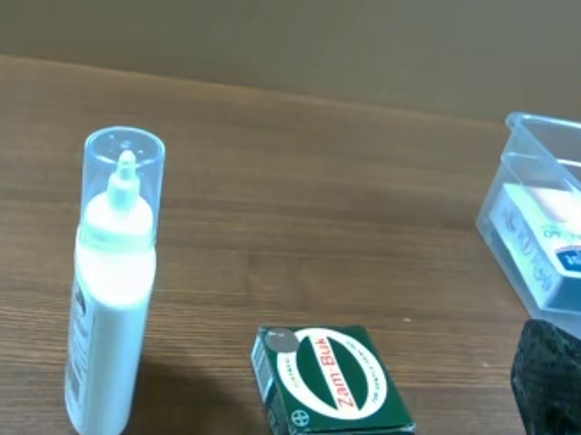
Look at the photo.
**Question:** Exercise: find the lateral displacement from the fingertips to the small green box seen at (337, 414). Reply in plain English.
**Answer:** Just about 4.4 centimetres to the right.

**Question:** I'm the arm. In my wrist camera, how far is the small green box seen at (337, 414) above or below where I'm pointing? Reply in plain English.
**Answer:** Nudge it 15.3 centimetres down.

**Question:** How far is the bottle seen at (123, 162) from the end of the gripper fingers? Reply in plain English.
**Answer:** I estimate 11.0 centimetres.

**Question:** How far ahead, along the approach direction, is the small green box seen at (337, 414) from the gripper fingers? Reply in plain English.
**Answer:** Something like 11.0 centimetres.

